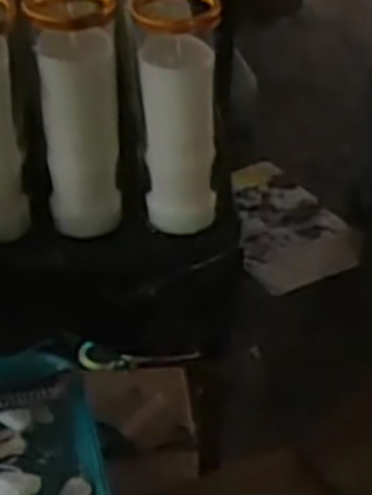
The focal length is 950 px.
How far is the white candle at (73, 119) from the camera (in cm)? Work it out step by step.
Edge pixels: (73, 30), (86, 238)
Real size: about 18.7 cm
Size in the image = sqrt((86 - 73)^2 + (238 - 30)^2) = 208 px
Depth = focal length * real size / size in the image = 950 * 18.7 / 208 = 85.4 cm
